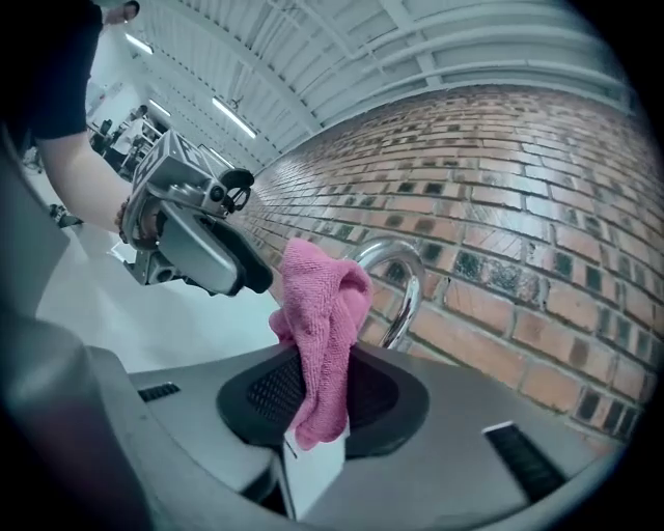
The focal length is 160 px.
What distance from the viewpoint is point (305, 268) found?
0.09m

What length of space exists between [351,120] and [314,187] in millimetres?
995

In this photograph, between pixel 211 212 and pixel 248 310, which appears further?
pixel 248 310

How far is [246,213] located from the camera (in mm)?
1491

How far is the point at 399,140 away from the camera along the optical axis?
0.51 meters

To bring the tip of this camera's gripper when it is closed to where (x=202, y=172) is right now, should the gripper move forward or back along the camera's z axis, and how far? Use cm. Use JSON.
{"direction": "forward", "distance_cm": 2.0}

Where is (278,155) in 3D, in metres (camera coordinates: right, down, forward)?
(-1.078, -2.316, 2.852)

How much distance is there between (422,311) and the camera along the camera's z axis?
0.776 ft

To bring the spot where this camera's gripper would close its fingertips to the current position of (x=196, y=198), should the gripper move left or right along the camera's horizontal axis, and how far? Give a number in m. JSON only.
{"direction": "left", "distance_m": 0.126}

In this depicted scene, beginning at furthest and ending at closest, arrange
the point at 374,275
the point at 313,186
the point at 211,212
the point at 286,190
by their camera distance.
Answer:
the point at 286,190 → the point at 313,186 → the point at 374,275 → the point at 211,212

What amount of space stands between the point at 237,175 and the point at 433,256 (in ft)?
2.29

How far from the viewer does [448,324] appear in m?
0.20

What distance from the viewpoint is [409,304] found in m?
0.18

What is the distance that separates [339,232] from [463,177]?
364 mm

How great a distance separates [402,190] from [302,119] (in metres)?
2.27

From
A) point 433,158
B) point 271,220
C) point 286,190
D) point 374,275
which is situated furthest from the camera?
point 286,190

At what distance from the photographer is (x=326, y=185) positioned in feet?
2.19

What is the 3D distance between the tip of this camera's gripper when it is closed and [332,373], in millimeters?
27

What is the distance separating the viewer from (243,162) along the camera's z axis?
12.257 feet

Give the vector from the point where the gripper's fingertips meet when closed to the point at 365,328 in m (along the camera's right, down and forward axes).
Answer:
(0.076, 0.070, 0.176)

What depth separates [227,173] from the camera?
472 millimetres

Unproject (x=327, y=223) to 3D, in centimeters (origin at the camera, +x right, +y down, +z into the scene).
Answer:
(-0.7, -13.6, 51.6)

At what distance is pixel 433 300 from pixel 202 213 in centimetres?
34.1

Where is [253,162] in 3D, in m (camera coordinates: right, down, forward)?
(-2.021, -2.720, 3.520)

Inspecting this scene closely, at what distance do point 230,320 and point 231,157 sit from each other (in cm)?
532.6
